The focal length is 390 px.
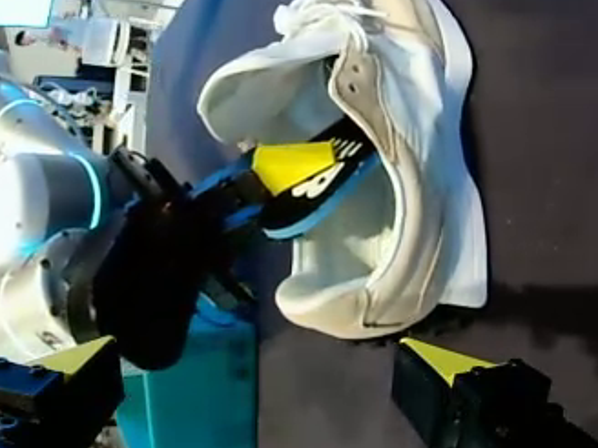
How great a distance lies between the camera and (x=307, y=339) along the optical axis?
0.373 meters

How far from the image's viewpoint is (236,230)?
0.218 meters

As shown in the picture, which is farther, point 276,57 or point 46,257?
point 46,257

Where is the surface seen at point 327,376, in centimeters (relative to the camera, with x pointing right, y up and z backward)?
(2.9, -14.3, -34.4)

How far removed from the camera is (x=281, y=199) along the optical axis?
194mm

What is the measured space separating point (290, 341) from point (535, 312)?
0.261m

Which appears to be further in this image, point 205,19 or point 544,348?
point 205,19

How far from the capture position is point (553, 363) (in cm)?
17.5

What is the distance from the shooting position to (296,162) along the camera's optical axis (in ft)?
0.621

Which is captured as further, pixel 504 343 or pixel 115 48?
pixel 115 48

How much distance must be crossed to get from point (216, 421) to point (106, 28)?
3686mm

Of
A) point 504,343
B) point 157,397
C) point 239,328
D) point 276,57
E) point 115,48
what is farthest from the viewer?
point 115,48

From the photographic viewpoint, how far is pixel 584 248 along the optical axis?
0.165 m

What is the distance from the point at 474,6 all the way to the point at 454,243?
6.23 inches

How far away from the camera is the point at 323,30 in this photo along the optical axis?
196mm

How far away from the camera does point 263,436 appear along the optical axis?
43.8cm

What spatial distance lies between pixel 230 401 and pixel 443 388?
0.421m

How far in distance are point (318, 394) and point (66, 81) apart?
4258 millimetres

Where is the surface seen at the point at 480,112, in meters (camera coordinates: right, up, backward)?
(0.117, 0.069, -0.219)

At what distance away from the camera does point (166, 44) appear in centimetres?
85.1

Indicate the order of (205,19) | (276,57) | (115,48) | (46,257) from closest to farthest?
(276,57) → (46,257) → (205,19) → (115,48)

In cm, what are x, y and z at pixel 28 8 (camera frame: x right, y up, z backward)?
(-136.4, 110.1, -137.9)

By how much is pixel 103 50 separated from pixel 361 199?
12.302 feet
